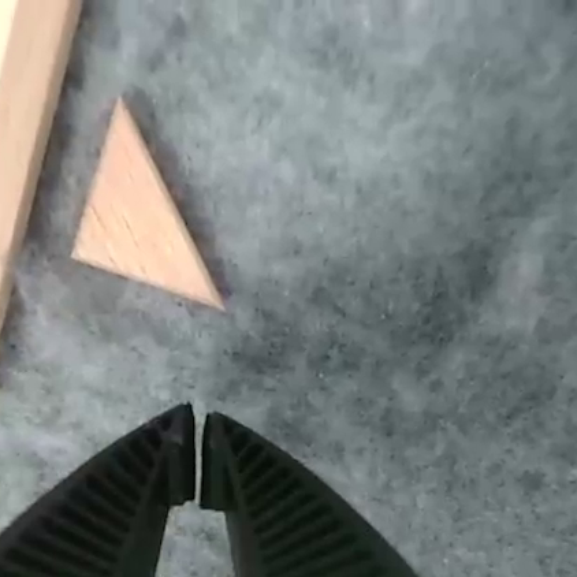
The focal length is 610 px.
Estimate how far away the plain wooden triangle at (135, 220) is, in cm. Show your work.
True span ≈ 2.4 cm
Endpoints: (72, 252), (173, 202)
Span in the image = √((173 - 72)² + (252 - 202)²) = 113 px
Distance from the camera = focal length × true span / span in the image = 610 × 2.4 / 113 = 13.0 cm
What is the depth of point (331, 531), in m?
0.095
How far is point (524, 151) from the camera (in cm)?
13.6
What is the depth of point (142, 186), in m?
0.130
